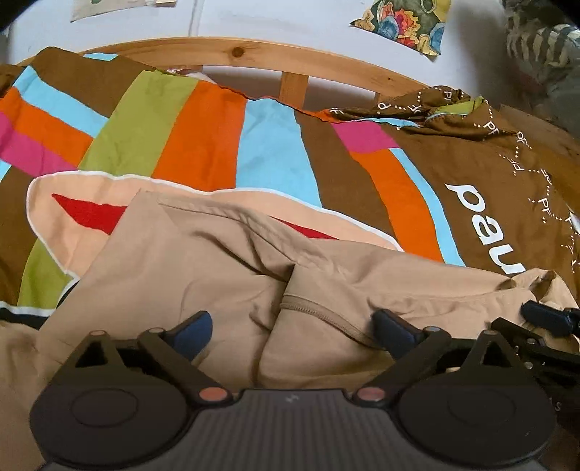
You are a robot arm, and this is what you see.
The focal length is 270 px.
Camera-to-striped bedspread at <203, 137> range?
11.5 inches from the camera.

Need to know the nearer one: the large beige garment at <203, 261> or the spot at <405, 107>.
The large beige garment at <203, 261> is nearer the lens.

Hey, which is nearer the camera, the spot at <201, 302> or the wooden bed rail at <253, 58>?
The nearer one is the spot at <201, 302>.

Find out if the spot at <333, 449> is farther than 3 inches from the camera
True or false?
false

